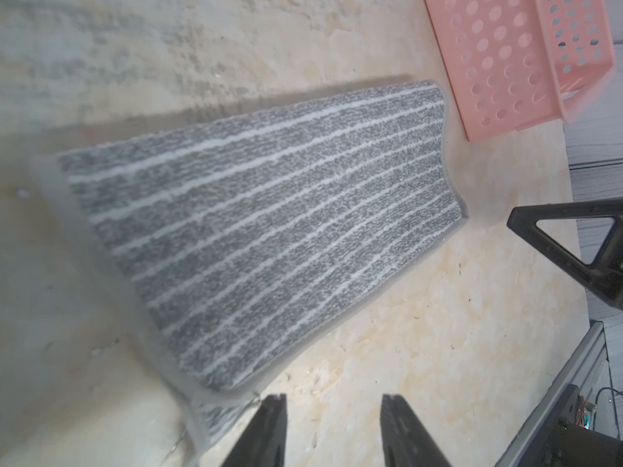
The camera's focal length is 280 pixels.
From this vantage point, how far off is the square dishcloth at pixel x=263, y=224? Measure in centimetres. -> 14.4
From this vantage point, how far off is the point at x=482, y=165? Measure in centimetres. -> 29.9
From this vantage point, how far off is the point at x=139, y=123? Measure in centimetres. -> 13.0
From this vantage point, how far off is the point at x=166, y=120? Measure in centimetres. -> 13.5
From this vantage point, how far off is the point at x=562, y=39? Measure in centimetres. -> 33.5
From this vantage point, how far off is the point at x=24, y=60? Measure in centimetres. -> 11.2
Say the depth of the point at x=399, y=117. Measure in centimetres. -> 20.7
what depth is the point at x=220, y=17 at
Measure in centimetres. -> 15.5
